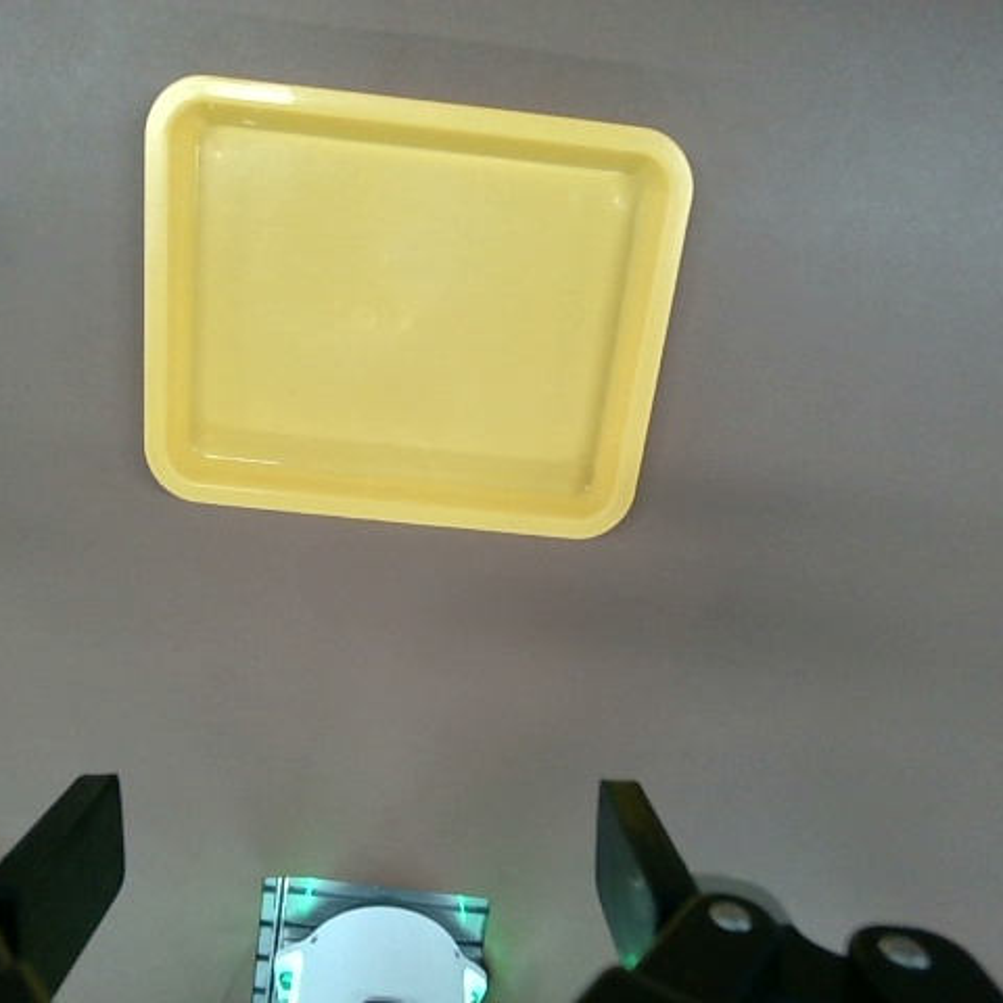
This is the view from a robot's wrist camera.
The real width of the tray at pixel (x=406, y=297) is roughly 333 millimetres.
